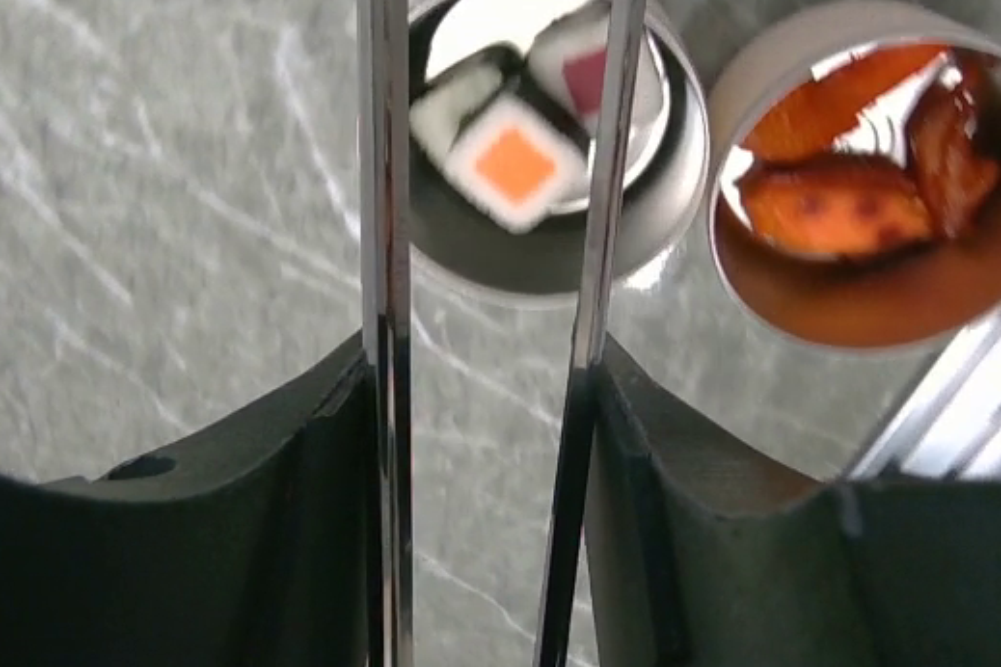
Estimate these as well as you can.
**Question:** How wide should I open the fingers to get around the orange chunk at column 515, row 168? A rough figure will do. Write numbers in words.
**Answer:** Two centimetres.

